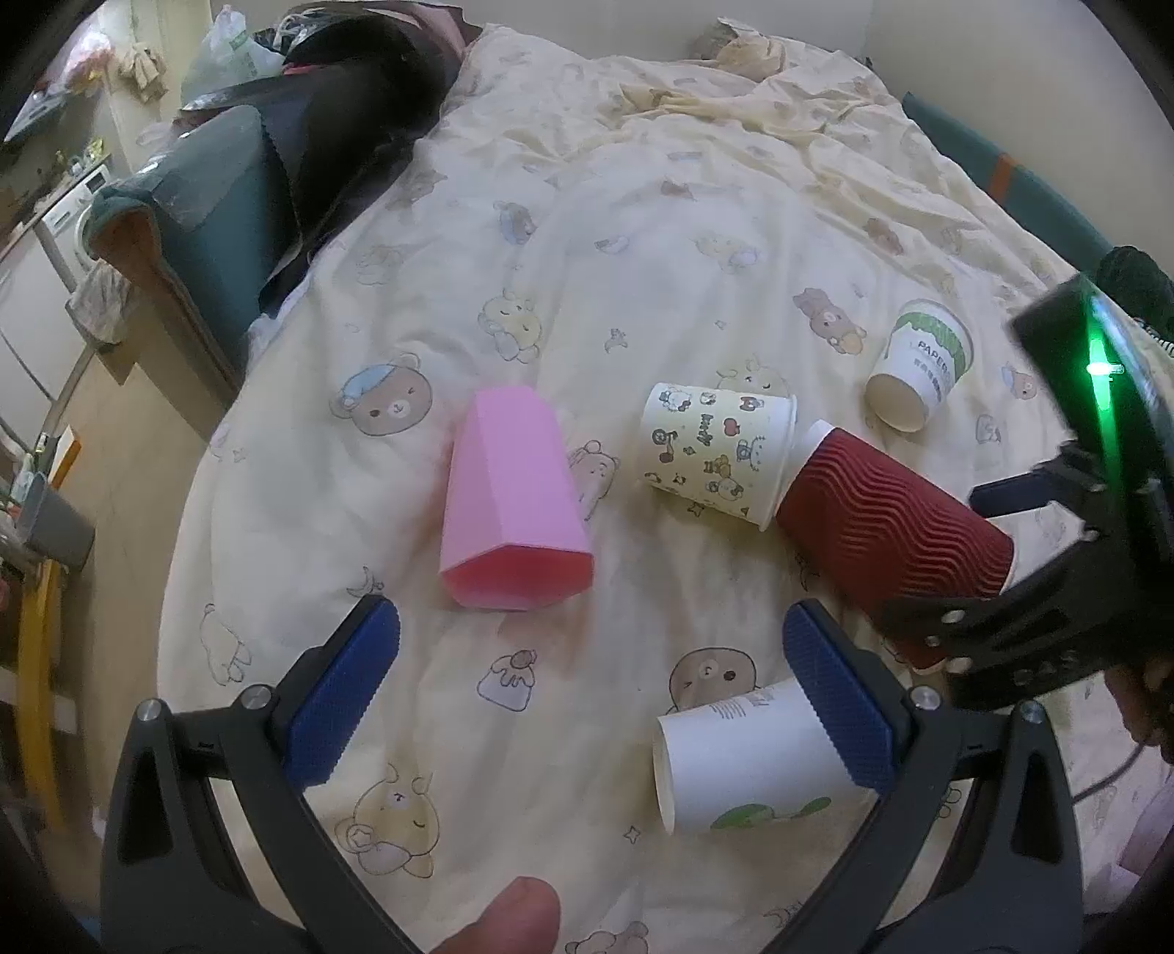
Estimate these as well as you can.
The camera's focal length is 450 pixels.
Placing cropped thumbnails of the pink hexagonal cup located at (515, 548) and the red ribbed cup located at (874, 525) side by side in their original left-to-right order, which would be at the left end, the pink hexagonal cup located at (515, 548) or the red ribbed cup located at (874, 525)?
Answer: the pink hexagonal cup
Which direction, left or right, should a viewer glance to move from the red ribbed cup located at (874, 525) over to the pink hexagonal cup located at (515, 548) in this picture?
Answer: left
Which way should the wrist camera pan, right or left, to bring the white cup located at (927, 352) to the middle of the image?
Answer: right
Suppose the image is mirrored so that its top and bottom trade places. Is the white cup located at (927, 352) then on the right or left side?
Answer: right
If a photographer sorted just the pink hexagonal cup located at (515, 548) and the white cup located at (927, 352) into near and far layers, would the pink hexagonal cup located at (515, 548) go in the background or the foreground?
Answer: the foreground
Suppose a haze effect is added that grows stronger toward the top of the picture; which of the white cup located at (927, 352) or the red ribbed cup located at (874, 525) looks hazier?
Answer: the white cup
